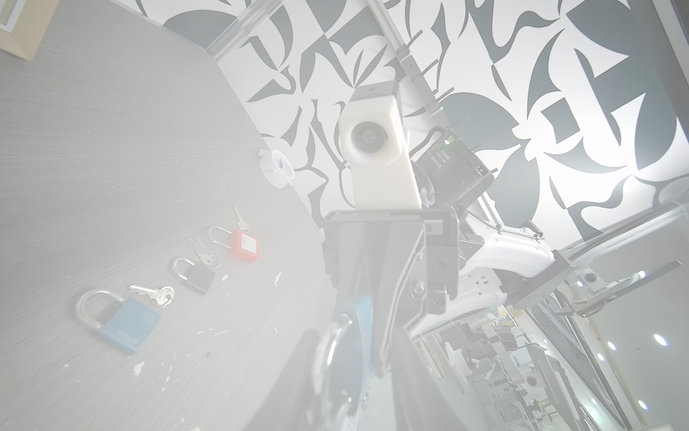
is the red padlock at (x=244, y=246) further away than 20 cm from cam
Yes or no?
yes
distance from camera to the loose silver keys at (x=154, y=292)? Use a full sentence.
The loose silver keys at (x=154, y=292) lie at roughly 26.0 cm from the camera.
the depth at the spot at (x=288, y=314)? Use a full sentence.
Looking through the camera, the spot at (x=288, y=314) is about 42.7 cm away.
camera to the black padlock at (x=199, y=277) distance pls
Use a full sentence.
The z-distance from the camera to the black padlock at (x=199, y=277) is 30.6 cm.
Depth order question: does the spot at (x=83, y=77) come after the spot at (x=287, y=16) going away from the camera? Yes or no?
no
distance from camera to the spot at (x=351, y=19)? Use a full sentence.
The camera sees the spot at (x=351, y=19) at a depth of 66.3 cm.
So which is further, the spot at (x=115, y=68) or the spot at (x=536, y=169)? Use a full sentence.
Of the spot at (x=115, y=68) and the spot at (x=536, y=169), the one sitting further away is the spot at (x=536, y=169).
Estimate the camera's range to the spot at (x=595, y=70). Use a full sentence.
From the lens, the spot at (x=595, y=70) is about 60.2 cm away.
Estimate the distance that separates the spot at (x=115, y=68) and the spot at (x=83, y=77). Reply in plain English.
Straight-line distance, the spot at (x=115, y=68) to the spot at (x=83, y=77): 6.3 cm.
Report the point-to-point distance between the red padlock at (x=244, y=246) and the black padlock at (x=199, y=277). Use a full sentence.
The segment joining the red padlock at (x=244, y=246) and the black padlock at (x=199, y=277) has a length of 8.9 cm.
